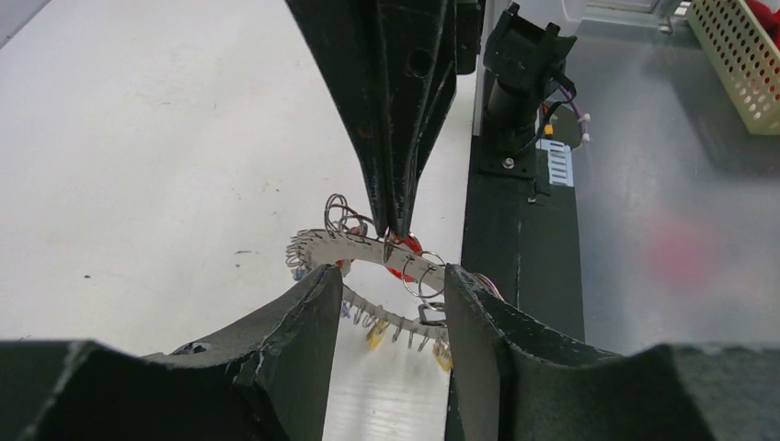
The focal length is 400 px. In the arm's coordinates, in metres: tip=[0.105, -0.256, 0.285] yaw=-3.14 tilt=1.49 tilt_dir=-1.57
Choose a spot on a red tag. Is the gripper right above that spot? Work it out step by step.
Red tag: at (411, 243)
Going straight down, the gripper lands at: (383, 407)
Error right in the picture ~ 0.010 m
Error up in the picture ~ 0.029 m
Picture right, in the arm's axes = (cos(yaw), sin(yaw)) = (cos(-3.14), sin(-3.14)) = (-1.000, -0.002)
Picture up, in the arm's axes = (-sin(yaw), cos(yaw)) = (0.002, -1.000)
Move = error right * picture right + error up * picture up = 0.010 * (-1.000, -0.002) + 0.029 * (0.002, -1.000) = (-0.010, -0.029) m
New position = tip + move = (0.105, -0.256) + (-0.010, -0.029) = (0.095, -0.285) m
Length of the move = sqrt((-0.010)**2 + (-0.029)**2) = 0.031 m
Lined up (within 0.02 m)? 0.031 >= 0.02, so no
